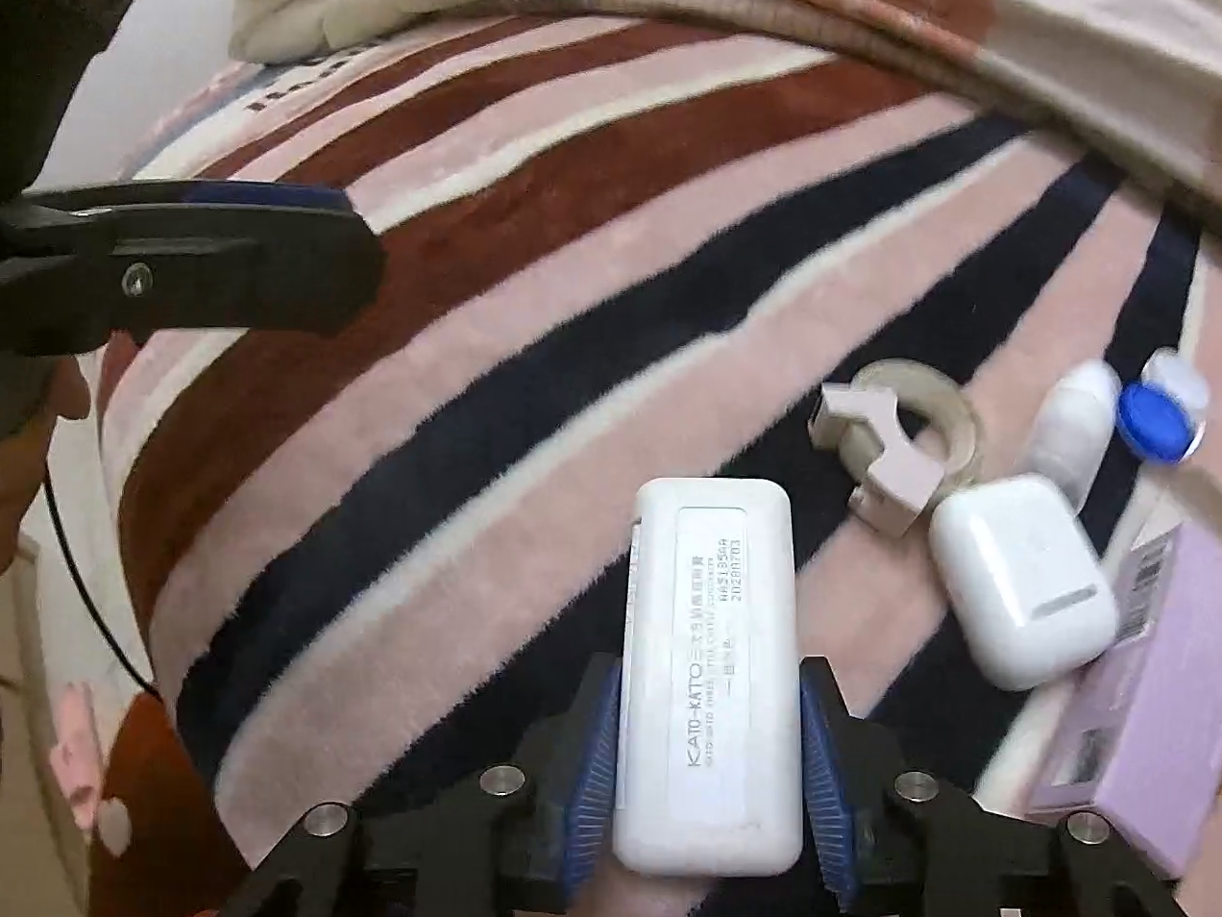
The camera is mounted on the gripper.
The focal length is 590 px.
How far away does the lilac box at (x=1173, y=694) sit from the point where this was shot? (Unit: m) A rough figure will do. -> 0.10 m.
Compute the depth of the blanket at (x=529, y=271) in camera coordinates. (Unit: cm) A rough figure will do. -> Looks like 19 cm.
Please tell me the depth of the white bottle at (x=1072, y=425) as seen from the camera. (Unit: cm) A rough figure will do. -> About 14 cm from the camera.
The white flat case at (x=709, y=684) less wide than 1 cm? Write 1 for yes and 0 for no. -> 0
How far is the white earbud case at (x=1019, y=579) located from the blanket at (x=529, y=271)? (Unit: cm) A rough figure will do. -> roughly 18 cm
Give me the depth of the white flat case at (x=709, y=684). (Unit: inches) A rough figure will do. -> About 4 in.
